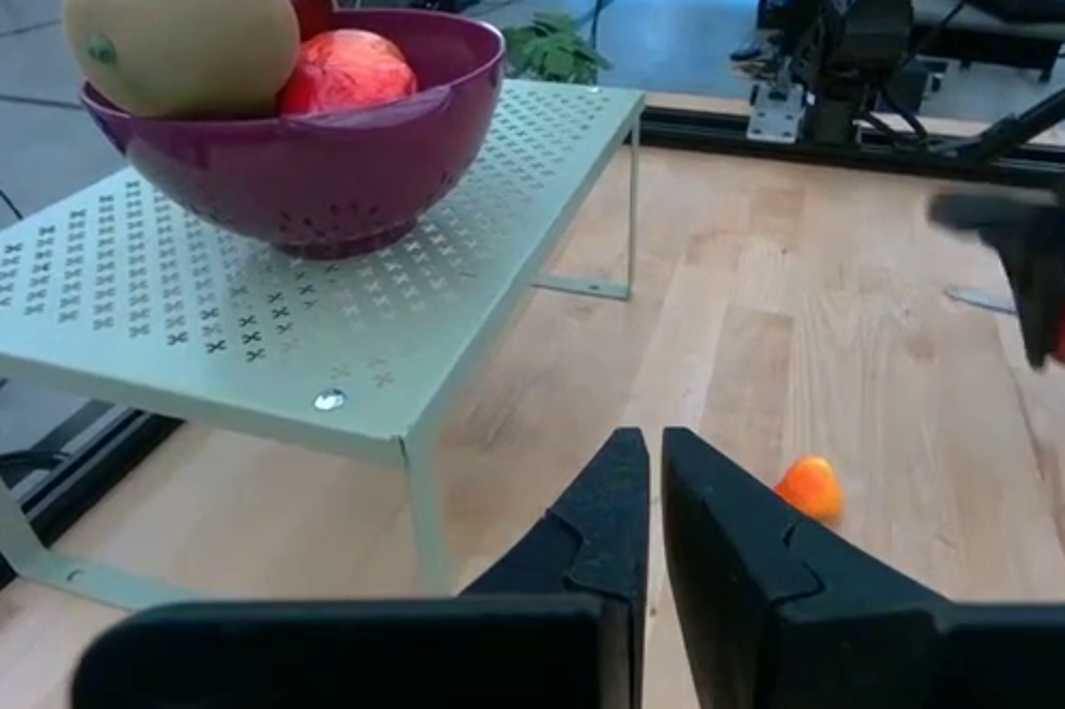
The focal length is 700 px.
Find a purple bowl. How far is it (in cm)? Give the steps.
Location: (318, 183)
Edge pixels: (162, 188), (501, 88)
Size in pixels = sqrt((501 - 162)^2 + (188 - 88)^2) = 353 px
True size: about 12.0 cm
Distance from the camera = focal length * true size / size in pixels = 700 * 12.0 / 353 = 23.8 cm
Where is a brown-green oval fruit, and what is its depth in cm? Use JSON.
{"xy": [181, 20], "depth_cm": 19.5}
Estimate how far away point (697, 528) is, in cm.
8.2
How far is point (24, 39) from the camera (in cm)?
410.8
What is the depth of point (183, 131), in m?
0.203
